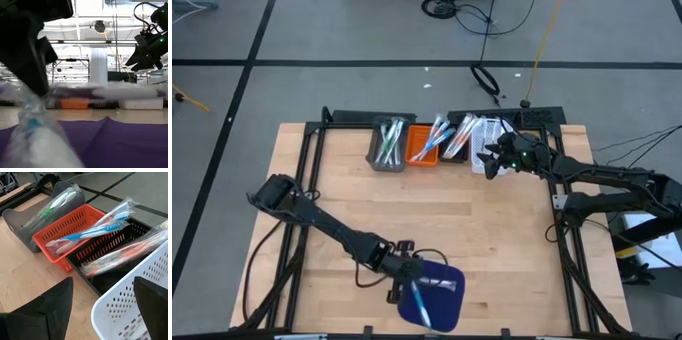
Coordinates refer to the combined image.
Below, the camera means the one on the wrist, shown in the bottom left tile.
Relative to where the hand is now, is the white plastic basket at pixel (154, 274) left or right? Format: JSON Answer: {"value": "right"}
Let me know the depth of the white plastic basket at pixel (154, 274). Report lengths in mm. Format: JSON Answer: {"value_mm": 219}
